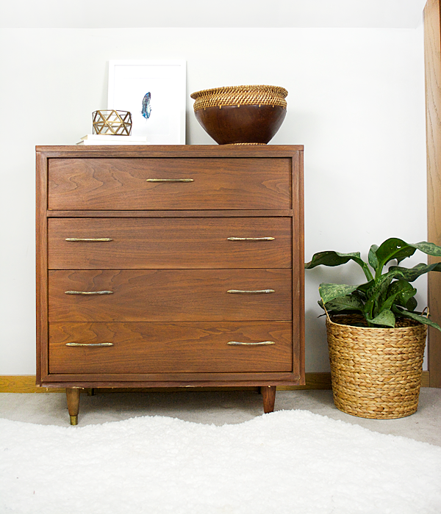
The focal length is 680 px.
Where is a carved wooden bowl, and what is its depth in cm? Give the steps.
Position in the image: (241, 113)
Endpoints: (195, 114), (286, 112)
Apparent size = √((286 − 195)² + (114 − 112)²) = 91 px
Real size ≈ 32.2 cm
Distance from the camera = focal length × real size / apparent size = 680 × 32.2 / 91 = 240.6 cm
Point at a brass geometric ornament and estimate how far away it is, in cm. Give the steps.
Position in the image: (112, 122)
Endpoints: (92, 121), (131, 124)
Apparent size = √((131 − 92)² + (124 − 121)²) = 39 px
Real size ≈ 14.1 cm
Distance from the camera = focal length × real size / apparent size = 680 × 14.1 / 39 = 245.8 cm
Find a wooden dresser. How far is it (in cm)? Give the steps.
Position in the image: (170, 269)
Endpoints: (38, 269), (303, 266)
Apparent size = √((303 − 38)² + (269 − 266)²) = 265 px
Real size ≈ 90.7 cm
Distance from the camera = focal length × real size / apparent size = 680 × 90.7 / 265 = 232.7 cm
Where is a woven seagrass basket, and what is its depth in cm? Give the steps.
Position in the image: (375, 366)
Endpoints: (343, 315), (406, 415)
Apparent size = √((406 − 343)² + (415 − 315)²) = 118 px
Real size ≈ 42.0 cm
Distance from the camera = focal length × real size / apparent size = 680 × 42.0 / 118 = 242.0 cm
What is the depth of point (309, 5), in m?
2.661
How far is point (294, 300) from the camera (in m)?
2.356
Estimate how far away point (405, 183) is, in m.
2.764
